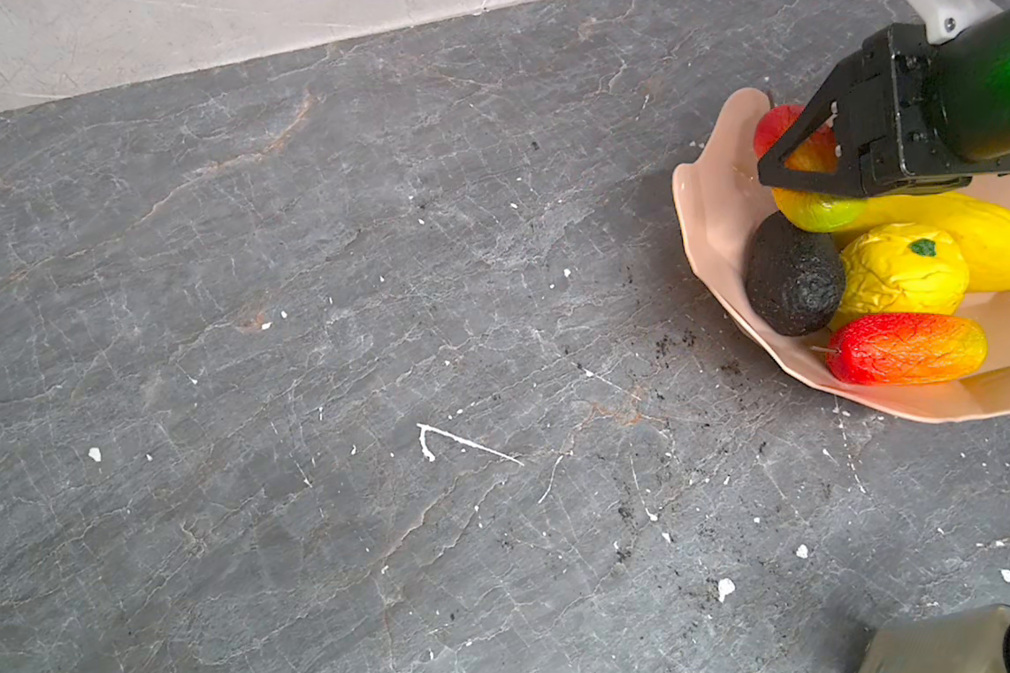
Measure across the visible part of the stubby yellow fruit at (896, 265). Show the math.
True size ≈ 5.2 cm
Edge pixels: (891, 224), (902, 313)
Apparent size = √((902 − 891)² + (313 − 224)²) = 90 px
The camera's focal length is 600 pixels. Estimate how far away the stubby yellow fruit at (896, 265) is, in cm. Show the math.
Distance from the camera = focal length × true size / apparent size = 600 × 5.2 / 90 = 34.7 cm
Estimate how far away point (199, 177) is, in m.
0.472
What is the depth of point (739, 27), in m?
0.550
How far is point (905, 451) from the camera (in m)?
0.363
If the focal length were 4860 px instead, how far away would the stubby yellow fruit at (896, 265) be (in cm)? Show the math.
Distance from the camera = focal length × true size / apparent size = 4860 × 5.2 / 90 = 280.8 cm
